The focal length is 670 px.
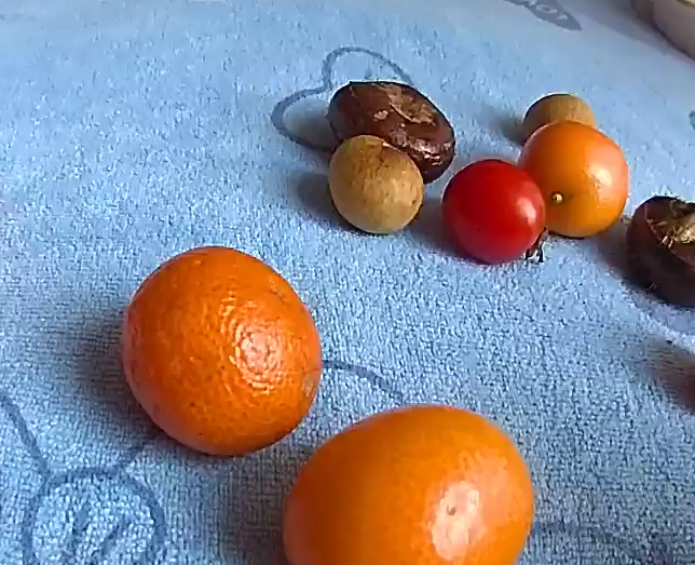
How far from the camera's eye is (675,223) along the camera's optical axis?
0.635 feet

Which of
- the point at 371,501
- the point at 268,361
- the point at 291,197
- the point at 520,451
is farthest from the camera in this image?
the point at 291,197

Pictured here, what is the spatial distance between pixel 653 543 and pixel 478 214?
94mm

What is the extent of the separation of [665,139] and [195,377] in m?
0.27

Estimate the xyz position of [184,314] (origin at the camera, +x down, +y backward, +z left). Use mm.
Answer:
(5, -112, 28)

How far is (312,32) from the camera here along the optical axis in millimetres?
288

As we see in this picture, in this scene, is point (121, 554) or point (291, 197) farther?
point (291, 197)

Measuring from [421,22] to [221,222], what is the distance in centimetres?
20.0

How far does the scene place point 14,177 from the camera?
18.4 centimetres

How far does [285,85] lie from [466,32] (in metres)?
0.13

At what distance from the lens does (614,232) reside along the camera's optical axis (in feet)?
0.72

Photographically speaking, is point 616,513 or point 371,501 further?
point 616,513

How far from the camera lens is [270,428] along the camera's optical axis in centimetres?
11.7

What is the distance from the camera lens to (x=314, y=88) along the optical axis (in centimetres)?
24.9

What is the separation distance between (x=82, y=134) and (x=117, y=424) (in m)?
0.12

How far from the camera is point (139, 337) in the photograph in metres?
0.11

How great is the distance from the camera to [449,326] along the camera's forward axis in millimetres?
167

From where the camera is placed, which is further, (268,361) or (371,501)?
(268,361)

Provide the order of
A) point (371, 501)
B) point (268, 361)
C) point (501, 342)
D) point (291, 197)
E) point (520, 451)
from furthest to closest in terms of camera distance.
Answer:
point (291, 197) > point (501, 342) > point (520, 451) > point (268, 361) > point (371, 501)

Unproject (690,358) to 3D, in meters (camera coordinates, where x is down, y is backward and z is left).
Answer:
(0.016, -0.180, -0.104)

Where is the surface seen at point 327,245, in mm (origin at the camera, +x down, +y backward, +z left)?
(-10, -181, 5)

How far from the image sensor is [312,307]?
0.532 ft
